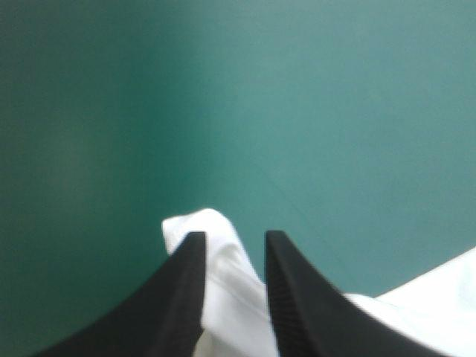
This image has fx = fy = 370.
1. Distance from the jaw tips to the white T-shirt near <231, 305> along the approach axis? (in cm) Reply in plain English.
In the pointing direction, the distance still to close between the jaws and the white T-shirt near <231, 305> is 8.7 cm.
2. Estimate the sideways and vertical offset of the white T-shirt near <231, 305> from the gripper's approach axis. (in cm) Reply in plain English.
To line the gripper up with the white T-shirt near <231, 305> in its own frame, it should move 0.3 cm to the left and 9.8 cm down.
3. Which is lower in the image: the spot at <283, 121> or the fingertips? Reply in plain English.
The fingertips are lower in the image.
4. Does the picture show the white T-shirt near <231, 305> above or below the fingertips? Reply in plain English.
The white T-shirt near <231, 305> appears below the fingertips in the picture.
